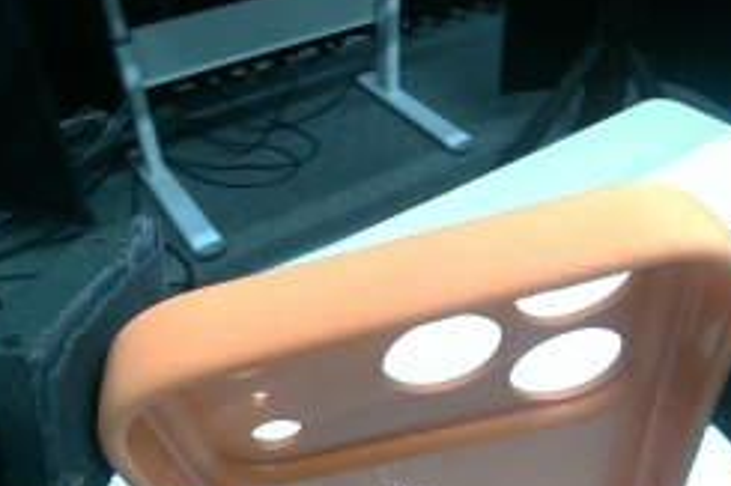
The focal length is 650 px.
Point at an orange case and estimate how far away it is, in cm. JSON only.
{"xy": [469, 466], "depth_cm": 9.2}
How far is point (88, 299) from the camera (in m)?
0.074
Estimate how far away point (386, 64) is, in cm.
188.7
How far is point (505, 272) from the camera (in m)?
0.063
